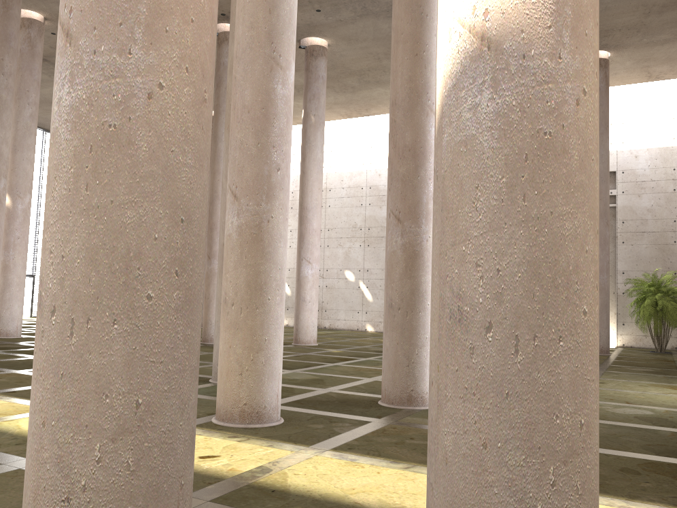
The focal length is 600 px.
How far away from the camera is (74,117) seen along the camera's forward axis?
9.25 feet

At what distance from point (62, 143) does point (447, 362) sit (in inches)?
81.7

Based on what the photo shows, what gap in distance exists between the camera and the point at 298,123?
102 ft

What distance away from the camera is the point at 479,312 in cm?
269

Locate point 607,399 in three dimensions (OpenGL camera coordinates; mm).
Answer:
(4597, -2487, -10322)

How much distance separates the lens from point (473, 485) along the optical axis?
264 cm

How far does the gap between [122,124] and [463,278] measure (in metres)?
1.73

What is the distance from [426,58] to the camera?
916 centimetres

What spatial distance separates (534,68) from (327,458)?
4.36 m

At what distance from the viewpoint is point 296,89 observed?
25910 millimetres

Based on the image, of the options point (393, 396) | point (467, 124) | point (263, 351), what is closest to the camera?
point (467, 124)

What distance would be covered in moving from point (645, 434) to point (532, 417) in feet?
19.7

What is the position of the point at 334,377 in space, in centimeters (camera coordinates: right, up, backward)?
(-9, -245, -1204)

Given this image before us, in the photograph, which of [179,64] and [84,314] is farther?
[179,64]

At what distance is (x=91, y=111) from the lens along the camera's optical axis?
280 cm

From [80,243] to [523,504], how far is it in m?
2.26

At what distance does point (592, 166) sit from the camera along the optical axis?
2778mm

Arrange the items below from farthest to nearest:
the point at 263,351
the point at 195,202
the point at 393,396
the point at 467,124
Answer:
the point at 393,396, the point at 263,351, the point at 195,202, the point at 467,124

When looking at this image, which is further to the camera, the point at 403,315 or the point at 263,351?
the point at 403,315

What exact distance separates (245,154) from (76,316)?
16.2 feet

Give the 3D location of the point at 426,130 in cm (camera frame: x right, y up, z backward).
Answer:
(133, 186, -908)

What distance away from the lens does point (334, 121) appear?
3226 centimetres
